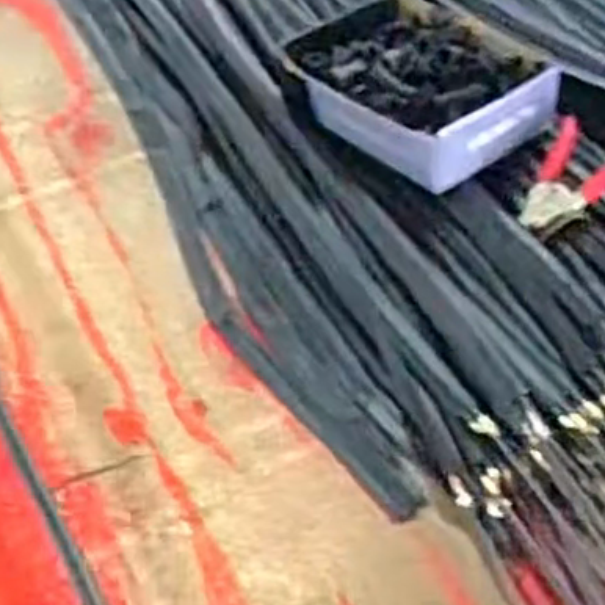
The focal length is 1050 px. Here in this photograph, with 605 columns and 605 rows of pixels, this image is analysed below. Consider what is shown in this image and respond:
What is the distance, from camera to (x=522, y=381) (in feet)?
2.782

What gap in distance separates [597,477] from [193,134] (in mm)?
629

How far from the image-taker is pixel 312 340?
97.8cm

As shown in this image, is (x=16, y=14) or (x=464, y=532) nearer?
(x=464, y=532)

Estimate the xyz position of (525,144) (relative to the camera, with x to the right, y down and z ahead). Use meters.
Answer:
(0.234, -0.164, 1.092)

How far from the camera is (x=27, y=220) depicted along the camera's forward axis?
1.136 metres

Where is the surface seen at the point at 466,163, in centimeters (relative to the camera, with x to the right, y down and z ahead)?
(16.4, -13.8, 104.6)

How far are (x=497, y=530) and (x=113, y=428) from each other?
1.130 feet

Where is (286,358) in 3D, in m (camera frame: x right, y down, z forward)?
(-0.014, 0.052, 0.973)

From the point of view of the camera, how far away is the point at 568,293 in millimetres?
924

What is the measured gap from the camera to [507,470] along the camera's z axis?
825 millimetres

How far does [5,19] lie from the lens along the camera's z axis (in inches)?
56.63

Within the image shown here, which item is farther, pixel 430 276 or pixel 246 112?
pixel 246 112

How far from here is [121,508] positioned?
2.841 ft

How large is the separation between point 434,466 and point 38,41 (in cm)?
83.3

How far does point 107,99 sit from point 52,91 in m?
0.074

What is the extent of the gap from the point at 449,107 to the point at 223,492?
1.516ft

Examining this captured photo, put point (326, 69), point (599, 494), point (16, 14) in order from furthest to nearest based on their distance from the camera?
1. point (16, 14)
2. point (326, 69)
3. point (599, 494)

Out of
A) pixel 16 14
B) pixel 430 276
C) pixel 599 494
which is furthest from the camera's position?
pixel 16 14

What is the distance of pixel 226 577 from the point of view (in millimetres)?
813

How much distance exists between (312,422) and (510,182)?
32.9cm

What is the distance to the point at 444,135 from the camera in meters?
1.040

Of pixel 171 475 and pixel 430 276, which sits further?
pixel 430 276
